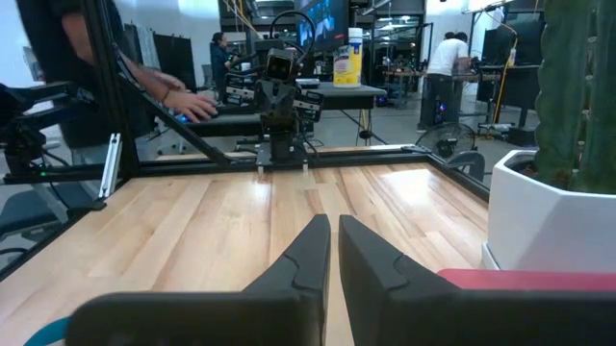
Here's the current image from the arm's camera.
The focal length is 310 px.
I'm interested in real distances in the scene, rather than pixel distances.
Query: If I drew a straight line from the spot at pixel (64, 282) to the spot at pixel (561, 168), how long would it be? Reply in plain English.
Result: The straight-line distance between the spot at pixel (64, 282) and the spot at pixel (561, 168) is 572 millimetres.
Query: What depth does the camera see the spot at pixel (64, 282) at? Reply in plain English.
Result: From where the picture was taken, the spot at pixel (64, 282) is about 383 millimetres away.
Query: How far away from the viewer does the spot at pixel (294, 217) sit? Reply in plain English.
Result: Along the camera's viewing axis, the spot at pixel (294, 217) is 533 millimetres out.
